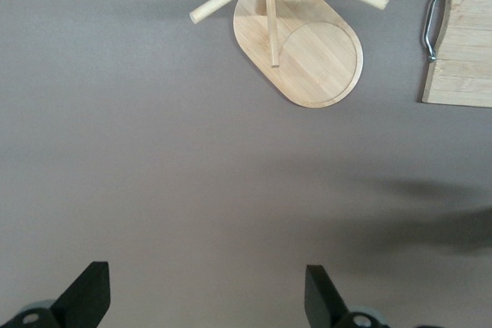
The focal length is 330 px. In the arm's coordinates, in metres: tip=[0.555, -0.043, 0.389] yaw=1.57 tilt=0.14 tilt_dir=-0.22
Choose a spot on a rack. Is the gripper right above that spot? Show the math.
Rack: pixel (304, 41)
Going straight down, the gripper lands at: (229, 141)
Offset right in the image ≈ 0.116 m
Offset up in the image ≈ 0.152 m
Image right, in the arm's axes = (cos(yaw), sin(yaw)) = (cos(1.57), sin(1.57)) = (0.001, 1.000)
Image up, in the arm's axes = (-sin(yaw), cos(yaw)) = (-1.000, 0.001)
Move = offset right × image right + offset up × image up = 0.116 × (0.001, 1.000) + 0.152 × (-1.000, 0.001) = (-0.152, 0.116) m
New position = tip + move = (0.555, -0.043) + (-0.152, 0.116) = (0.403, 0.073) m
Distance to move = √((-0.152)² + 0.116²) = 0.191 m
Lined up (within 0.02 m)? 0.191 ≥ 0.02, so no
